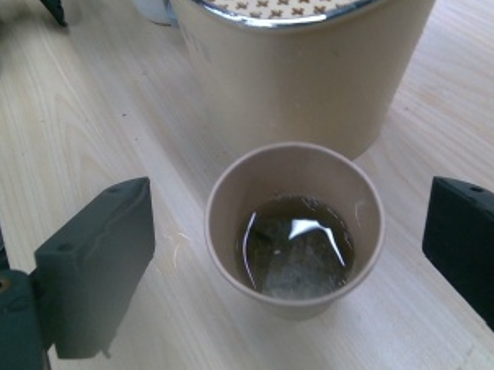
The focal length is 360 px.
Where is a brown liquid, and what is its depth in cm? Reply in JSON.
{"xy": [294, 246], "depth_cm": 17.8}
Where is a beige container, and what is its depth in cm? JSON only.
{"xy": [299, 61], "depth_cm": 15.5}
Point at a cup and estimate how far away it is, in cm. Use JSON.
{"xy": [289, 168], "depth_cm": 17.5}
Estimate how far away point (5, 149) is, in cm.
29.4
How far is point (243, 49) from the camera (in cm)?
15.6
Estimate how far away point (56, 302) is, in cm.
6.5
